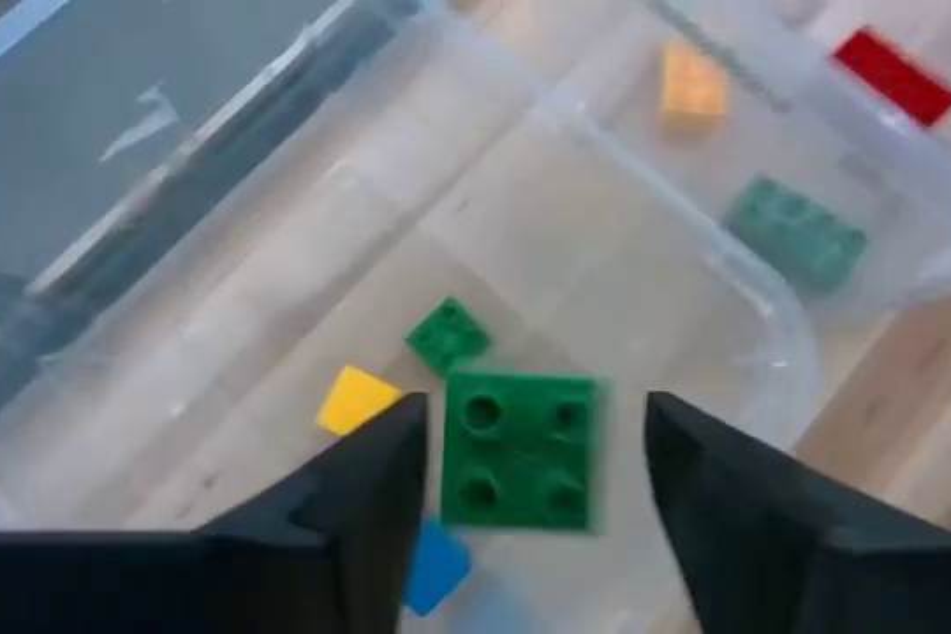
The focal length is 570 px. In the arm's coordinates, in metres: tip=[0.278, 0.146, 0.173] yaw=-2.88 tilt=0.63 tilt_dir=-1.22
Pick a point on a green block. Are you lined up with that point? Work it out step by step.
Green block: at (518, 449)
Spot straight below the gripper: (542, 422)
Gap right in the image ≈ -0.005 m
Gap up in the image ≈ -0.005 m
Image right, in the arm's axes = (cos(yaw), sin(yaw)) = (cos(-2.88), sin(-2.88)) = (-0.966, -0.259)
Image up, in the arm's axes = (-sin(yaw), cos(yaw)) = (0.259, -0.966)
Move = gap right * image right + gap up * image up = -0.005 * (-0.966, -0.259) + (-0.005) * (0.259, -0.966) = (0.004, 0.006) m
Target = tip + move = (0.278, 0.146) + (0.004, 0.006) = (0.282, 0.152) m
Length of the move = sqrt(0.004^2 + 0.006^2) = 0.007 m
Lined up (within 0.02 m)? 0.007 < 0.02, so yes
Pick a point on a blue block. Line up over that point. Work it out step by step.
Blue block: at (435, 567)
Spot straight below the gripper: (542, 422)
Gap right in the image ≈ -0.046 m
Gap up in the image ≈ -0.048 m
Image right, in the arm's axes = (cos(yaw), sin(yaw)) = (cos(-2.88), sin(-2.88)) = (-0.966, -0.259)
Image up, in the arm's axes = (-sin(yaw), cos(yaw)) = (0.259, -0.966)
Move = gap right * image right + gap up * image up = -0.046 * (-0.966, -0.259) + (-0.048) * (0.259, -0.966) = (0.032, 0.058) m
Target = tip + move = (0.278, 0.146) + (0.032, 0.058) = (0.310, 0.204) m
Length of the move = sqrt(0.032^2 + 0.058^2) = 0.066 m
Lined up already (within 0.02 m)? 0.066 >= 0.02, so no
